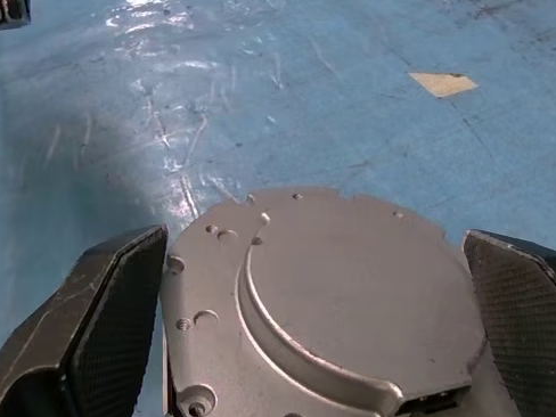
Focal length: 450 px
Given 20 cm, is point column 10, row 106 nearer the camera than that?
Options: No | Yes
No
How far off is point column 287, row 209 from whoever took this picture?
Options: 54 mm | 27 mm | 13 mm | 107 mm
107 mm
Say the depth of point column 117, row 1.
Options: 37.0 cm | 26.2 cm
37.0 cm
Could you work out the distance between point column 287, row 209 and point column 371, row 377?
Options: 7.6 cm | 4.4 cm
4.4 cm
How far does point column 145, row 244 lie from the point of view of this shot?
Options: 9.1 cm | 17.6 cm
9.1 cm
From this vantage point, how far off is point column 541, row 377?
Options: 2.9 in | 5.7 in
2.9 in
